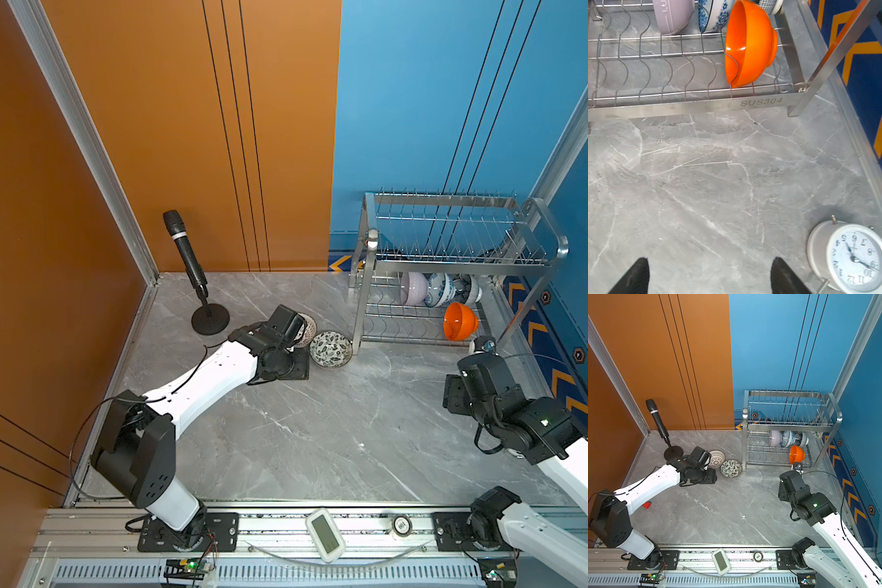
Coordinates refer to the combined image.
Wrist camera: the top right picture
Does the end effector need a leftward or rightward shift to align with the dish rack located at x=680, y=106? left
What left/right and up/down correction puts the orange bowl located at x=752, y=43 dead ahead of the jaws, in cm? right 5.2 / up 10.9
Can you confirm the white alarm clock located at x=858, y=261 lies to the right of the end effector? (Y/N) Y
Quick one: depth of the dish rack located at x=680, y=106, in cm? Leave out the unit. 28.3
remaining TCP advance to the white alarm clock located at x=858, y=261, in cm? Leave out the unit. 9.5
What vertical jog, in the gripper's frame, puts the fingertips in line with the dish rack located at x=680, y=106, in cm? up 3.2
